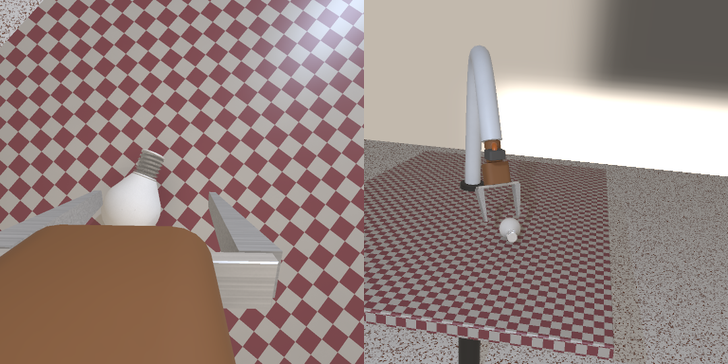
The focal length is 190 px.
Query: When you look at this picture and think about how far things are from the camera, which would you say is nearer, pixel (363, 95) or the bulb at (135, 195)?
Result: the bulb at (135, 195)
Query: how far away is pixel (285, 80) from the camera in this shot
Answer in cm.
Result: around 23.1 cm
Query: Depth reading at pixel (38, 10) in cm?
Result: around 24.8 cm
Query: What is the direct line distance between pixel (38, 10) and the bulb at (135, 195) in cm?
Result: around 28.4 cm
Query: What distance is pixel (74, 12) from the camera at in cm?
Result: around 24.7 cm
Query: Estimate depth: pixel (91, 114). Answer in cm.
Result: around 23.4 cm
